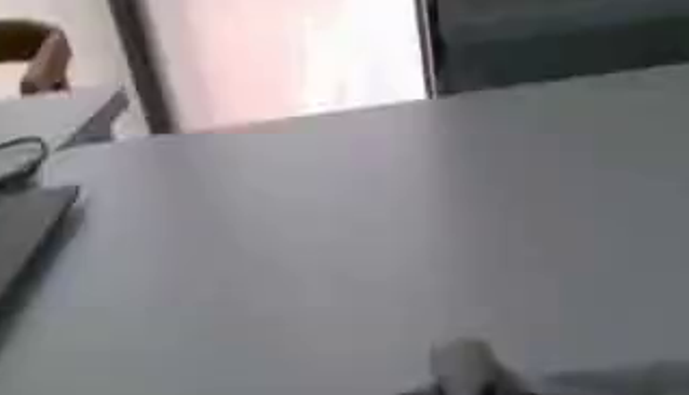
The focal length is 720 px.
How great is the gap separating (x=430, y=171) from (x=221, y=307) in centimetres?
17.8

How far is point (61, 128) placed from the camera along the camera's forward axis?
716 mm

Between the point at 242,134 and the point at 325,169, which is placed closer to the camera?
the point at 325,169

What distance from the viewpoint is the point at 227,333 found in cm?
35.0

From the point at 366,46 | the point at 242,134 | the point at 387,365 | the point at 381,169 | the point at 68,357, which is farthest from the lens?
the point at 366,46

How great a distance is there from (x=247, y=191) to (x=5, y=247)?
0.15 m

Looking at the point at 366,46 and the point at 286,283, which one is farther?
the point at 366,46

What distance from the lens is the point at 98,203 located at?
532mm

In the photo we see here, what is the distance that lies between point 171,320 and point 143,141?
0.31 m

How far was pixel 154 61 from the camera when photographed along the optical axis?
1.81 meters

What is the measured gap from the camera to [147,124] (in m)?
1.87

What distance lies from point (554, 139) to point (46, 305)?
337mm

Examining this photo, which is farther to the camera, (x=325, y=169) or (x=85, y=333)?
(x=325, y=169)

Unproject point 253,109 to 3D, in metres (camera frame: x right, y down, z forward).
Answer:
(-0.221, -0.219, 1.830)

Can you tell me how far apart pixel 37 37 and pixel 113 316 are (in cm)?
139.6

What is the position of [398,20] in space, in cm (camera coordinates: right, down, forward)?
(13.0, -41.3, 168.2)

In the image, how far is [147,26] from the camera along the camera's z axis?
5.811 ft

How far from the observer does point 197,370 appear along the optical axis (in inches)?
12.90

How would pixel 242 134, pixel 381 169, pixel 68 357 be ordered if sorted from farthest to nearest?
pixel 242 134 → pixel 381 169 → pixel 68 357

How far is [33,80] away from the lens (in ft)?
4.27

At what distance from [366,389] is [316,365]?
0.03 metres

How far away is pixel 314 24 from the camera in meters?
1.72

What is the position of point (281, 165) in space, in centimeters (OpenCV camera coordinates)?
(-4.4, -2.3, 53.5)
